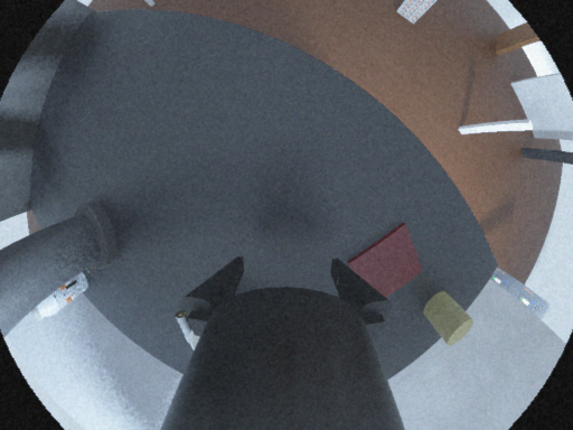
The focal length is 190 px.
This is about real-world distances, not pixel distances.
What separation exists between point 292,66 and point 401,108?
3.885ft

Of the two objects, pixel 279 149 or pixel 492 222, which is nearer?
pixel 279 149

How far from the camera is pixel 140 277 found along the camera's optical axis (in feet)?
0.594

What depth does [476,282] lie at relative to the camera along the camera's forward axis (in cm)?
17.7

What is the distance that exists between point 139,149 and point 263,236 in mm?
153

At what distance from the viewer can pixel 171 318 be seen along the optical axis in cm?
19.5

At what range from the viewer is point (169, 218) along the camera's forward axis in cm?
16.1

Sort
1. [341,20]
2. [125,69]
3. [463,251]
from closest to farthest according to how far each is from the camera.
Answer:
[125,69] < [463,251] < [341,20]

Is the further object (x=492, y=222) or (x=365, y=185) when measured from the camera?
(x=492, y=222)

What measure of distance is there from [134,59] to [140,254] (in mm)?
229

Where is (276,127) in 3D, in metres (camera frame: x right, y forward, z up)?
(-0.007, 0.140, 0.069)

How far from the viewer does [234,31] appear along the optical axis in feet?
0.378

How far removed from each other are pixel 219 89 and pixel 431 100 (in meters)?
1.446

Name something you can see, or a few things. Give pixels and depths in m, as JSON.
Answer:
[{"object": "battery", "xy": [184, 324], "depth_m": 0.179}, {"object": "cylinder", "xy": [448, 318], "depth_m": 0.139}, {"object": "tile", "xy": [388, 261], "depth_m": 0.161}]

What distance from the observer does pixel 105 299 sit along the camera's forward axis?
0.661 ft

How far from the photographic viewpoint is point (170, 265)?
0.174 metres

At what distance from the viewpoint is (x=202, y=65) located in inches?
4.90

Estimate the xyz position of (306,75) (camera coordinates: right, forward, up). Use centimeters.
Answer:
(1.6, 12.8, 11.4)
